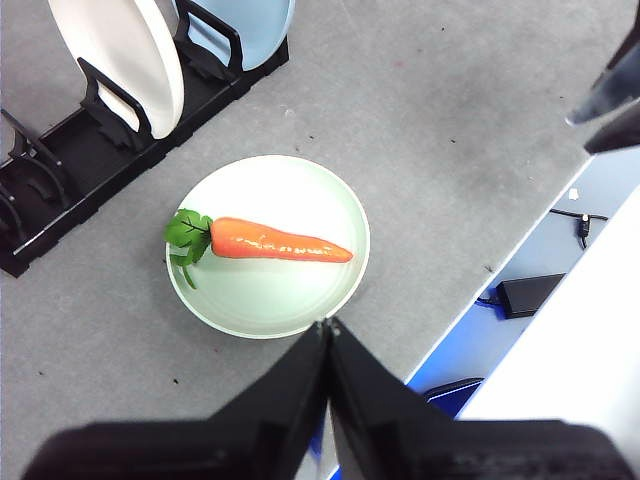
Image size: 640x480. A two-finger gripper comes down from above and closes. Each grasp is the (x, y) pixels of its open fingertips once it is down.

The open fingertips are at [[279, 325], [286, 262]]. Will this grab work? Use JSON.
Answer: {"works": false, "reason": "too_narrow"}

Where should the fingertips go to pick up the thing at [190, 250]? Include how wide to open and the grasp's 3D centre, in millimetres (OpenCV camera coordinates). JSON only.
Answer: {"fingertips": [[251, 218], [295, 272]], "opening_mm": 79, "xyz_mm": [-56, 4, 467]}

